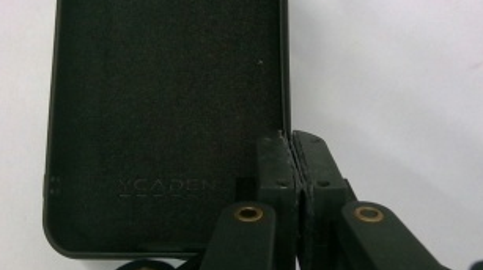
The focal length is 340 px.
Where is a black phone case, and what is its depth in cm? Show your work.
Pixel: (170, 71)
Edges: (51, 103), (287, 103)
Size in pixels = 287 - 51 = 236 px
True size ≈ 6.4 cm
Depth = focal length · true size / size in pixels = 340 · 6.4 / 236 = 9.2 cm
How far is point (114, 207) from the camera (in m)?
0.09
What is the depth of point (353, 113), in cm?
14.8
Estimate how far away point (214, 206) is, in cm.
9.1
